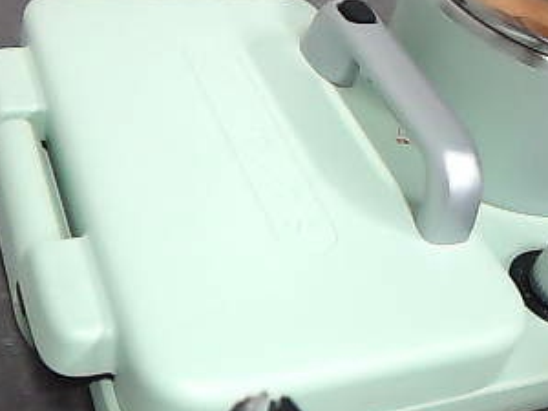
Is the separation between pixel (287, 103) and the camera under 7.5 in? no
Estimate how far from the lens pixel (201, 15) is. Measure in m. roughly 0.44 m
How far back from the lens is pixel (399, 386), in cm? roughly 31 cm
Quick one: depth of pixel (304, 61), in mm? roughly 424 mm
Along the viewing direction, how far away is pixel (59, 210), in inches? roughly 13 in
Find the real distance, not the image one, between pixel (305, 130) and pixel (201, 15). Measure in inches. roughly 4 in
